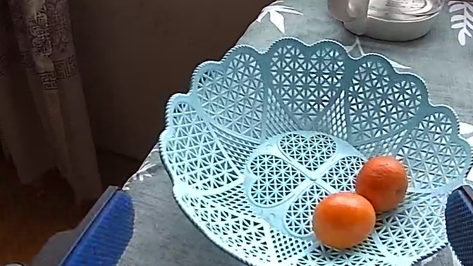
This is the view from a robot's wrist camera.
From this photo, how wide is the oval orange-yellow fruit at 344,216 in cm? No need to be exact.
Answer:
about 4 cm
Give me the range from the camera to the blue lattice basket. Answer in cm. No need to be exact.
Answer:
about 32 cm
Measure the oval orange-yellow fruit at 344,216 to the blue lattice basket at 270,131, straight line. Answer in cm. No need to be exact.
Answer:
about 11 cm
